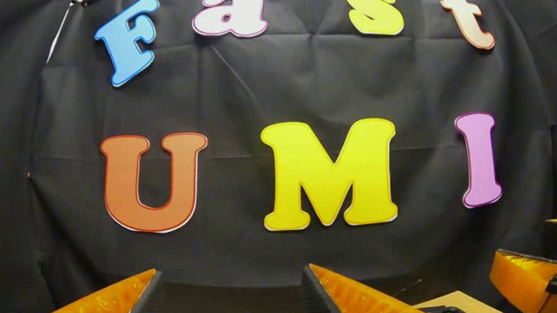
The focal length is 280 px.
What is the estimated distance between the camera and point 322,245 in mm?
617

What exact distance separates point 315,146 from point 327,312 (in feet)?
1.77

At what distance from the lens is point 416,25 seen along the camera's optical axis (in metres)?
0.62

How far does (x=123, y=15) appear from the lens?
643 millimetres

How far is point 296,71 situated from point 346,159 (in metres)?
0.27

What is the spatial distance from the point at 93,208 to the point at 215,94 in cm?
47.8

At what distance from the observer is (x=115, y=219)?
604mm

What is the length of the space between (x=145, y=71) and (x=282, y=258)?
0.65 metres

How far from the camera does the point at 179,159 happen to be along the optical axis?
627 mm

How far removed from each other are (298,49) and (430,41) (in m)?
0.38

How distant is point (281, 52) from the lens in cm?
64.0

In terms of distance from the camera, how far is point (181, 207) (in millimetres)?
618

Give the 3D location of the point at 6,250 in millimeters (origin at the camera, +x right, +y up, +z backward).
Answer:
(-730, -308, -429)

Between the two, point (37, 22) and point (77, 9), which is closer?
point (37, 22)

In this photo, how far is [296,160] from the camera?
0.62 meters

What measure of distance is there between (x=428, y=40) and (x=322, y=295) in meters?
0.78

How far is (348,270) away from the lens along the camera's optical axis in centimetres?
61.8

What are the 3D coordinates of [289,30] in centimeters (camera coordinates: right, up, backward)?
(4.1, 37.0, -64.8)

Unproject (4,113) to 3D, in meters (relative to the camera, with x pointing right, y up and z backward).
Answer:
(-0.734, 0.138, -0.458)
